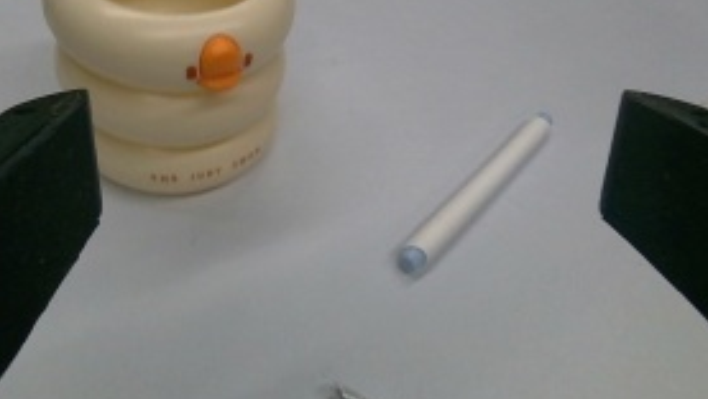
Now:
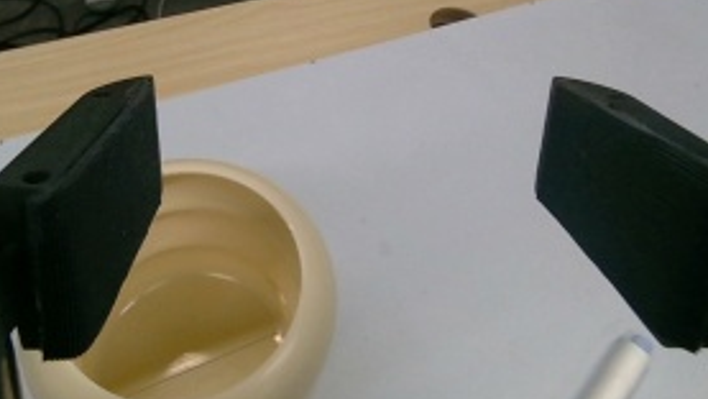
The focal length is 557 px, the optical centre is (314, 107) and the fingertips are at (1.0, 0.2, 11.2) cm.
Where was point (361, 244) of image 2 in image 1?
[312, 55]
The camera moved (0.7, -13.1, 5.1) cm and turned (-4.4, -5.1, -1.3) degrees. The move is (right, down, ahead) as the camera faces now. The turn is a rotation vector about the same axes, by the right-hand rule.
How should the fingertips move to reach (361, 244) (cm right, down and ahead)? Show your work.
In image 1: (312, 55)
Lens distortion: small
Corrected for the turn = (312, 55) rotated by (4.4, 5.1, 1.3) degrees = (364, 12)
Parallax in y = 12 - 244 = -232 px
Pixels from centre = 12 - 107 = -95 px
Depth = (focal length × move down - pixels from centre × move ahead) / parallax = (557 × (-13.1) - (-95) × 5.1) / (-232) = (-7296.7 - (-484.5)) / (-232) = -6812.2 / (-232) = 29.4 cm
Right of the camera = (x - centre x) × depth / focal length = (361 - 314) × 29.4 / 557 = 2.5 cm
Down from the camera = (y - centre y) × depth / focal length = (244 - 107) × 29.4 / 557 = 7.2 cm
Offset = (right, down, depth) - fingertips = (2.5, 7.2, 29.4) - (1.0, 0.2, 11.2) = (1.5, 7.0, 18.2) cm
If I closed now, would that point be between the fingertips? no
